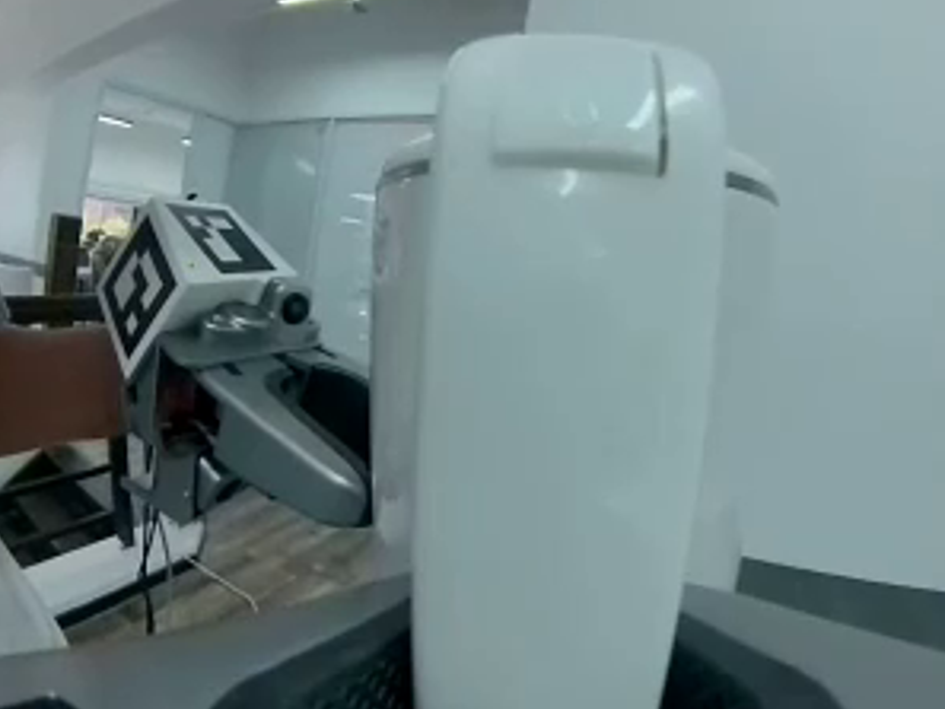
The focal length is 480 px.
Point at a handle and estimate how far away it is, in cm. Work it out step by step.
Position in the image: (542, 472)
Edge pixels: (415, 487), (695, 499)
Size in pixels = √((695 - 415)² + (499 - 487)²) = 280 px
True size ≈ 3.9 cm
Depth = focal length · true size / size in pixels = 480 · 3.9 / 280 = 6.7 cm
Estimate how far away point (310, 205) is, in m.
3.604
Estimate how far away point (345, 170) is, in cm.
346.6
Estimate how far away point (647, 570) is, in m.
0.064
